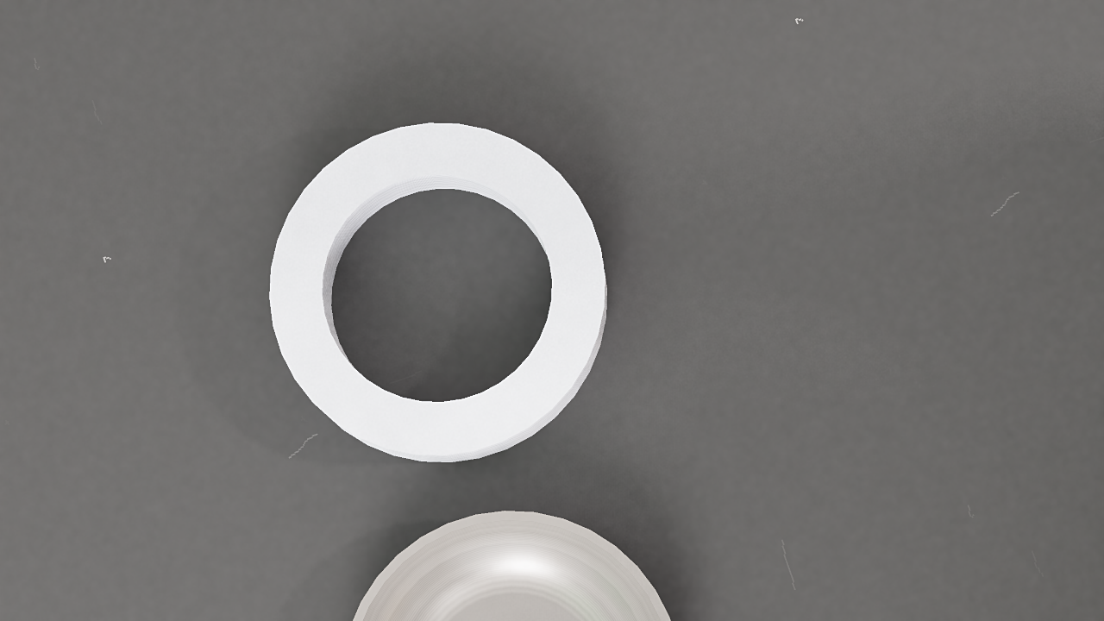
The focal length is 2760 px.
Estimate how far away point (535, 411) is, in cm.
90.2
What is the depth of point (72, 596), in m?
0.924
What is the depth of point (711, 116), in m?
0.938
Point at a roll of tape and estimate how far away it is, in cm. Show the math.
Location: (384, 183)
Edge pixels: (314, 177), (565, 405)
Apparent size = √((565 − 314)² + (405 − 177)²) = 339 px
Physical size ≈ 11.3 cm
Depth = focal length × physical size / apparent size = 2760 × 11.3 / 339 = 92.0 cm
